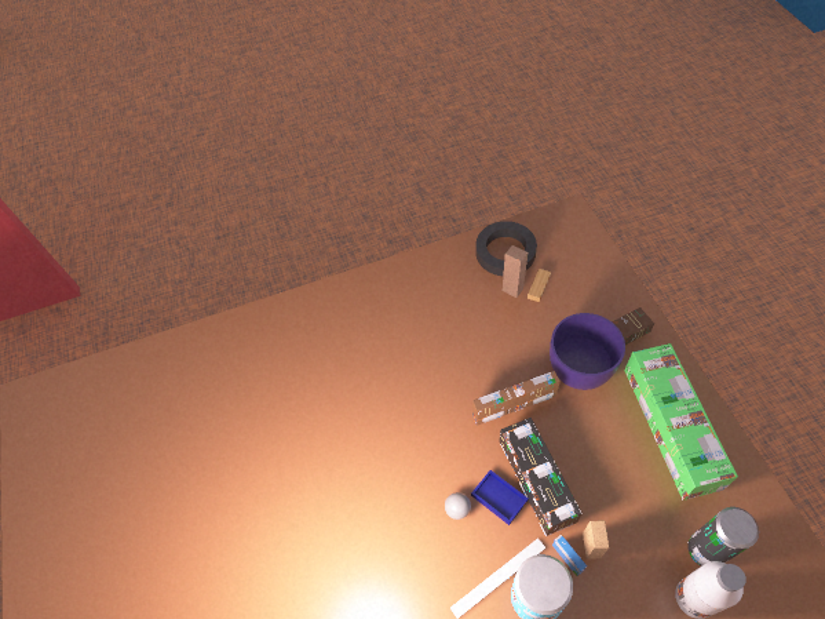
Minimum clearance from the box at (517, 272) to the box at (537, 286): 13mm
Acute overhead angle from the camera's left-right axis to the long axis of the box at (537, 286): 66°
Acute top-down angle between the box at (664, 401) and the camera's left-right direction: 78°
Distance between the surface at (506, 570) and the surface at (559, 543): 88mm
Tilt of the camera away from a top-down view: 34°
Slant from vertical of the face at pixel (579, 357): 90°
